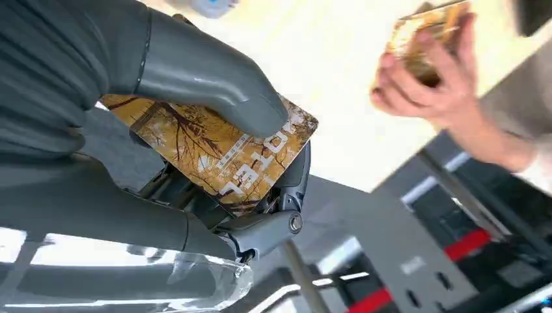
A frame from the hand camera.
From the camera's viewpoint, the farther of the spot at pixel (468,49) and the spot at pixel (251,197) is the spot at pixel (468,49).
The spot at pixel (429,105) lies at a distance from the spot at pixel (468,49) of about 7.2 cm.
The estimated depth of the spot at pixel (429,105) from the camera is 30.2 cm.
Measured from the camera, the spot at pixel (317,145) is 35.6 cm away.
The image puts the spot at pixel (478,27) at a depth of 32.5 cm.
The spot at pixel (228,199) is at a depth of 11.8 cm.
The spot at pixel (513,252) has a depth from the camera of 85.1 cm.
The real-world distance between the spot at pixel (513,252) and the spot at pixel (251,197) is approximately 107.2 cm.
